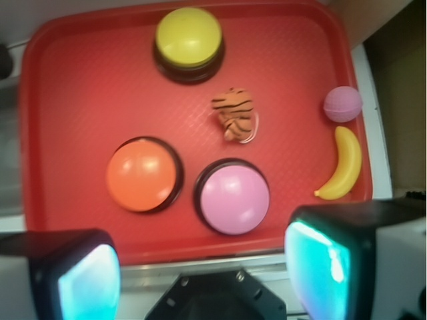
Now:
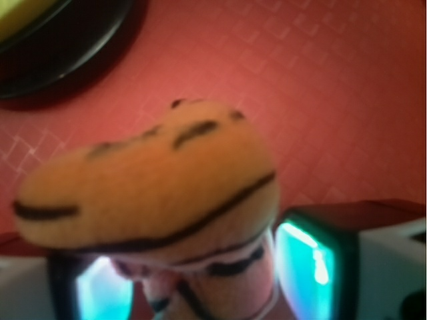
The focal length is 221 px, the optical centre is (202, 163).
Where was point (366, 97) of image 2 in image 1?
[284, 90]
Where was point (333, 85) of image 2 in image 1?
[274, 86]
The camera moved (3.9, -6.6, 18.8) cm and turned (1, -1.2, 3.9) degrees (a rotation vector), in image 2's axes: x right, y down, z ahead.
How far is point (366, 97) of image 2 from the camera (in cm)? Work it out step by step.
In image 1: (284, 90)
Lens distortion: too large to triangulate
Depth ≈ 7.7 cm
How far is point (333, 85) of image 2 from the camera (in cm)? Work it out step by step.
In image 1: (274, 86)
Lens distortion: too large to triangulate
Depth ≈ 7.7 cm
